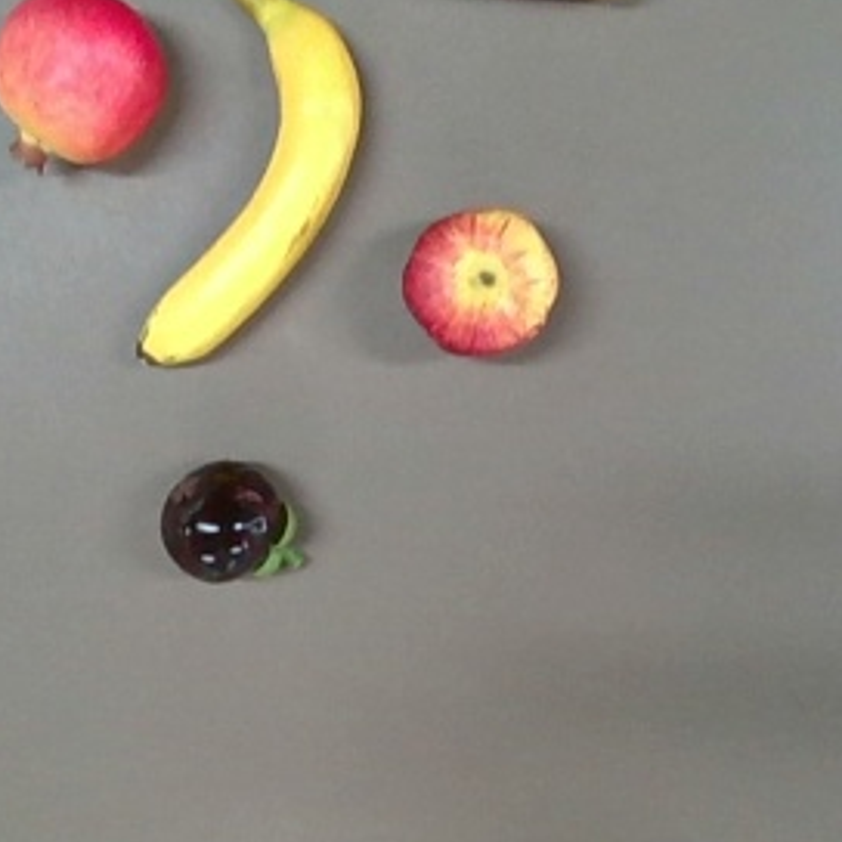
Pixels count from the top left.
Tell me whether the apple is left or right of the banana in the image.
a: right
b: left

a

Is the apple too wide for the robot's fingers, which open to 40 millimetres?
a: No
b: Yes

b

